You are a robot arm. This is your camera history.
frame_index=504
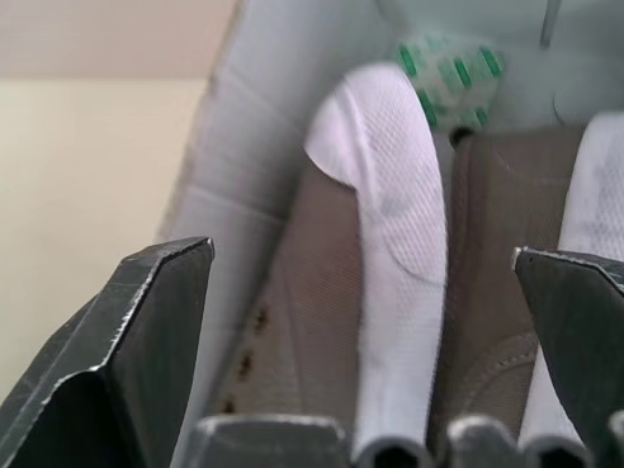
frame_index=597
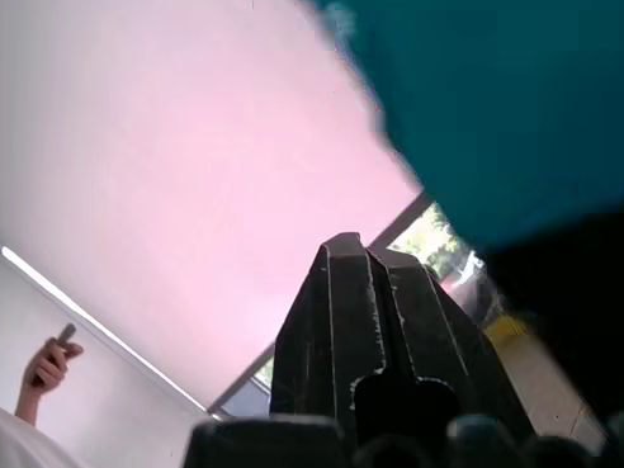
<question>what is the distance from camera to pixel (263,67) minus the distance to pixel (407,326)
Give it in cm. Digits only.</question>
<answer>78.2</answer>
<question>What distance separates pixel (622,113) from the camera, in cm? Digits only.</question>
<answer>7.9</answer>
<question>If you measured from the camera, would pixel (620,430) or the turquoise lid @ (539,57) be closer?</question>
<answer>pixel (620,430)</answer>
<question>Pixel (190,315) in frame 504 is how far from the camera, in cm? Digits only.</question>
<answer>8.7</answer>
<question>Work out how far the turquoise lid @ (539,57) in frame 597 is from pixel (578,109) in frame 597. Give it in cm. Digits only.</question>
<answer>1.1</answer>
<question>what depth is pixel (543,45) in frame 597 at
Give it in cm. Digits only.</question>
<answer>8.3</answer>
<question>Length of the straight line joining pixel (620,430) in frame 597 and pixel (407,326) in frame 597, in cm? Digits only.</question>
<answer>3.1</answer>
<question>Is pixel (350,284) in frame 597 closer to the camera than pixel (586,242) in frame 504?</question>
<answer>Yep.</answer>
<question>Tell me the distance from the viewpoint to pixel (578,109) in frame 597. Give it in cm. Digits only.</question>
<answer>8.3</answer>
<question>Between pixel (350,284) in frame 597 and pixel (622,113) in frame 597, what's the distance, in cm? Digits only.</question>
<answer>5.3</answer>
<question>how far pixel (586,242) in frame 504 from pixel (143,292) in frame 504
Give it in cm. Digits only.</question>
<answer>11.1</answer>
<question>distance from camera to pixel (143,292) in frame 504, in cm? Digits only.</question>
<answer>7.0</answer>
